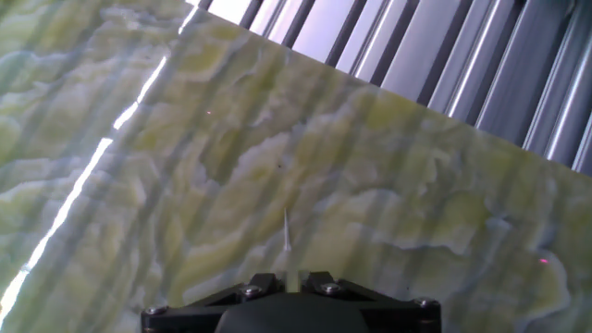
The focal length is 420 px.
Prompt: Is the surface at column 198, row 30 located more distant from the camera compared to the surface at column 440, row 285? Reply YES or NO.
Response: YES

Prompt: How far does the surface at column 96, row 18 sit from the surface at column 394, row 88?
Response: 25.5 cm

Prompt: Say the depth of the surface at column 215, row 182.
Response: 32.1 cm

Prompt: Give me the range from the camera to the surface at column 394, row 88.
Response: 33.2 cm

